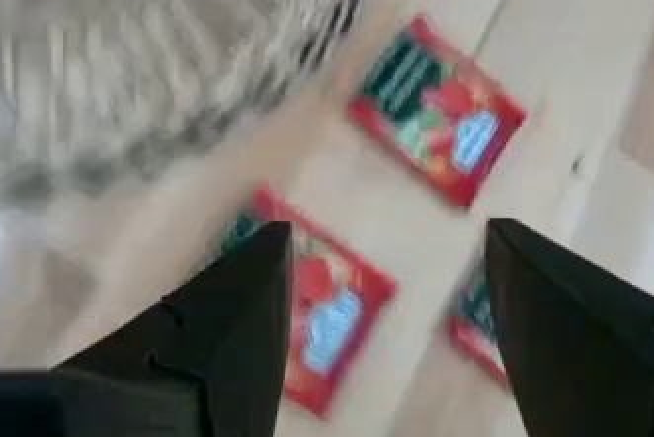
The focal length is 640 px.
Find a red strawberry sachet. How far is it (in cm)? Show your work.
Pixel: (431, 105)
Opposite edges: (379, 61), (496, 159)
Size in the image = √((496 − 379)² + (159 − 61)²) = 153 px
Actual size ≈ 7.3 cm
Depth = focal length × actual size / size in the image = 640 × 7.3 / 153 = 30.5 cm
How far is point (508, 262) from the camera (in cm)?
9.3
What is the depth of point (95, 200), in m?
0.246
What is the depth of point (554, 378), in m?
0.081
